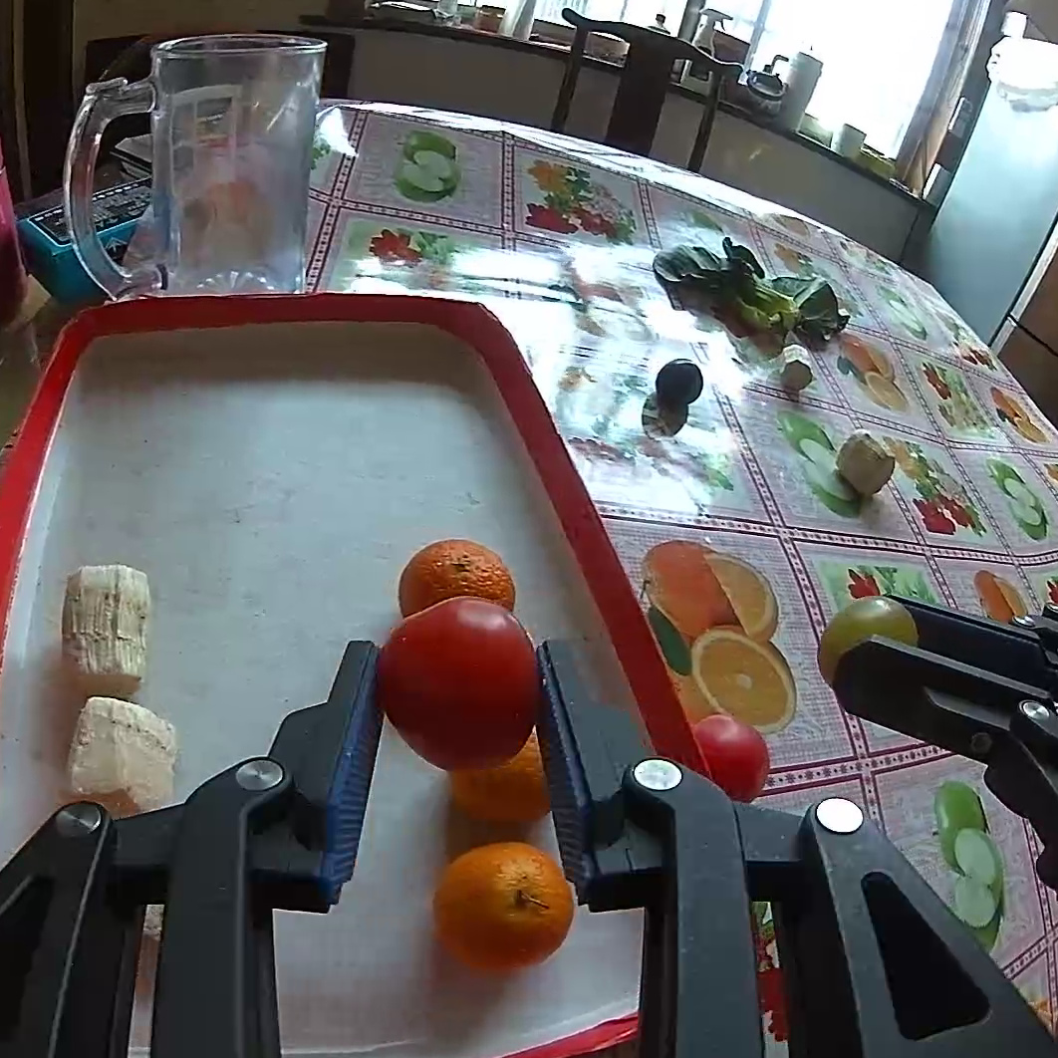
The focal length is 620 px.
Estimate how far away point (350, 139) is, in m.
0.412
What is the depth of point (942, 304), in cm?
56.2
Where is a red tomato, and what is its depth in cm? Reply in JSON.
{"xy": [455, 671], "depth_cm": 10.5}
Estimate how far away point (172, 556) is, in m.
0.199
